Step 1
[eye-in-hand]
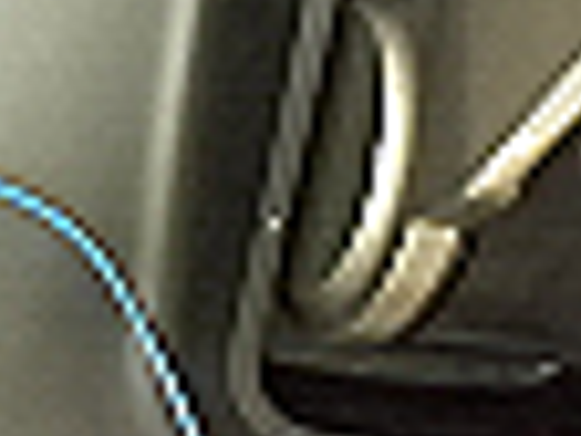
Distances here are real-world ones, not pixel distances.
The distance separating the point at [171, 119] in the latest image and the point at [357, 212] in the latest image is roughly 8.5 cm.
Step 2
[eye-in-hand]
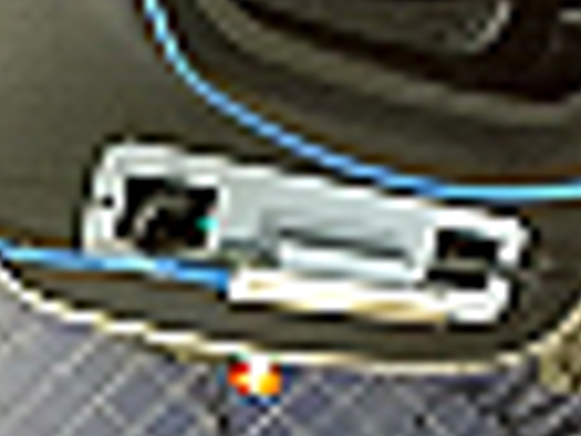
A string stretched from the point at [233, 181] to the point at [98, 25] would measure 8.7 cm.
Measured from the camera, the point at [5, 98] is 34.9 cm away.
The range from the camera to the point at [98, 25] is 35.6 cm.
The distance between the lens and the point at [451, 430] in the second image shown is 101.5 cm.
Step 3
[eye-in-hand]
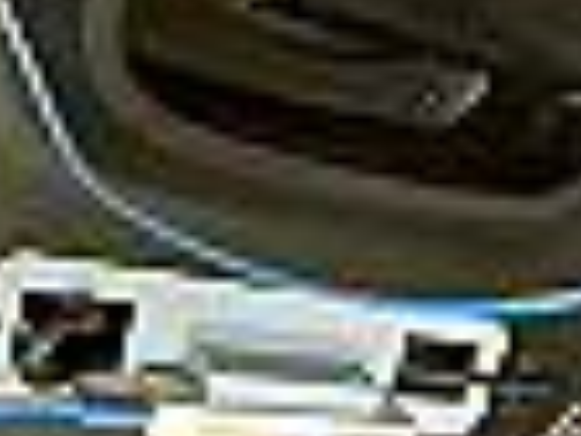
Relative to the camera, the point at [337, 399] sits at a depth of 33.8 cm.
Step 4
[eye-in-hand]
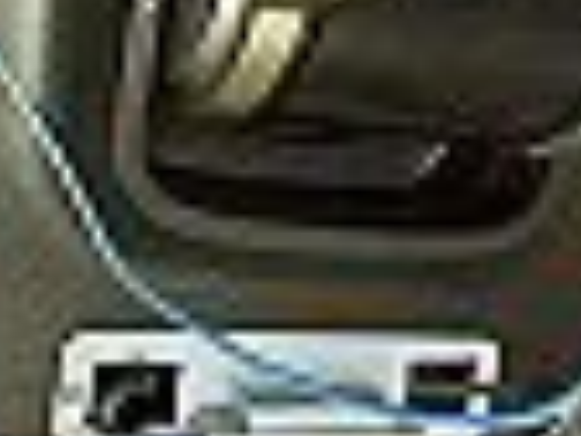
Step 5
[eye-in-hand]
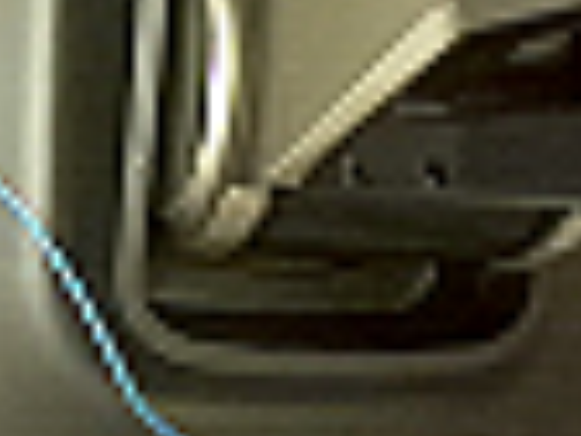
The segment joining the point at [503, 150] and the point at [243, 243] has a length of 15.1 cm.
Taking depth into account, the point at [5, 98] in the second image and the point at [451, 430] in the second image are 77.4 cm apart.
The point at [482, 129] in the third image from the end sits 39.7 cm from the camera.
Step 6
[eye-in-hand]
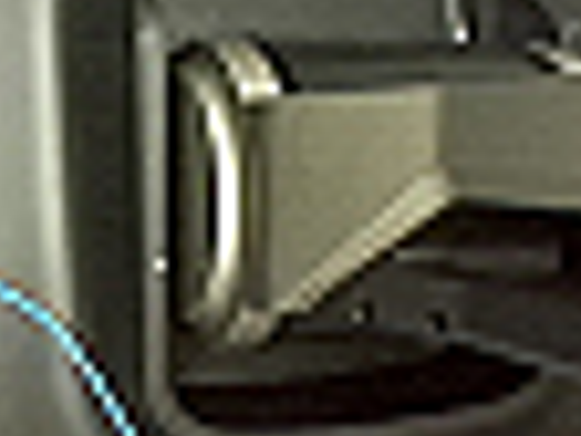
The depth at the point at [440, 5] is 51.4 cm.
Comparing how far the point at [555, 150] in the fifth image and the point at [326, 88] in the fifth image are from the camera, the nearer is the point at [555, 150] in the fifth image.
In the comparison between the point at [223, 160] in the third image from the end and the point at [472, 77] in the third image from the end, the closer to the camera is the point at [472, 77] in the third image from the end.
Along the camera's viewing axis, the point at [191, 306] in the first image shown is 34.2 cm out.
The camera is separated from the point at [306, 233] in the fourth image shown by 38.6 cm.
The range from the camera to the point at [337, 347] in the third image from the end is 42.9 cm.
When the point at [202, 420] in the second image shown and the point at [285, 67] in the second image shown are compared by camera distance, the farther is the point at [202, 420] in the second image shown.
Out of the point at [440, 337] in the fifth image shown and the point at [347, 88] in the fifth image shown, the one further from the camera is the point at [440, 337] in the fifth image shown.
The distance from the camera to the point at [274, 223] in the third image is 33.5 cm.
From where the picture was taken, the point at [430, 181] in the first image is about 27.1 cm away.
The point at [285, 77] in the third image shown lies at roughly 36.6 cm from the camera.
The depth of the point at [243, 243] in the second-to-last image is 35.7 cm.
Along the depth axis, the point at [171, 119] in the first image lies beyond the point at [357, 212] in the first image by 4.4 cm.
